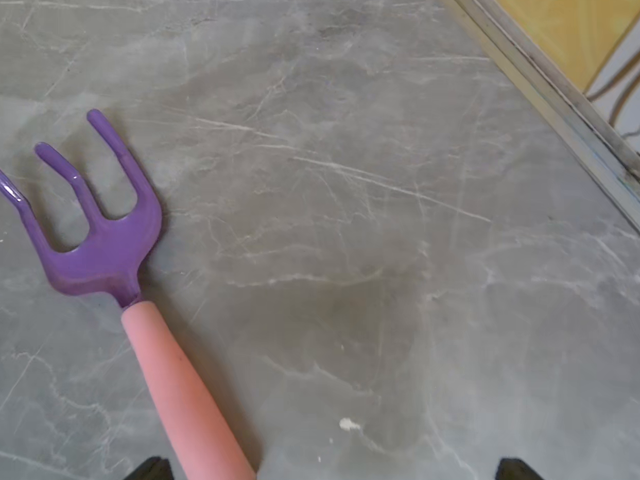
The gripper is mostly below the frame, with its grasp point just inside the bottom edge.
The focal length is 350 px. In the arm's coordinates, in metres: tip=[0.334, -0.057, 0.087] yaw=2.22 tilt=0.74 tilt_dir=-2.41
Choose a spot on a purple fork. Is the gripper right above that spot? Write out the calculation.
Purple fork: pixel (122, 268)
Spot straight below the gripper: (338, 434)
Gap right in the picture ≈ -0.118 m
Gap up in the picture ≈ 0.078 m
Picture right, in the arm's axes = (cos(yaw), sin(yaw)) = (cos(2.22), sin(2.22)) = (-0.605, 0.797)
Picture up, in the arm's axes = (-sin(yaw), cos(yaw)) = (-0.797, -0.605)
Move = gap right × picture right + gap up × picture up = -0.118 × (-0.605, 0.797) + 0.078 × (-0.797, -0.605) = (0.009, -0.141) m
Goal = tip + move = (0.334, -0.057) + (0.009, -0.141) = (0.343, -0.198) m
Distance to move = √(0.009² + (-0.141)²) = 0.141 m
Lined up (within 0.02 m)? 0.141 ≥ 0.02, so no
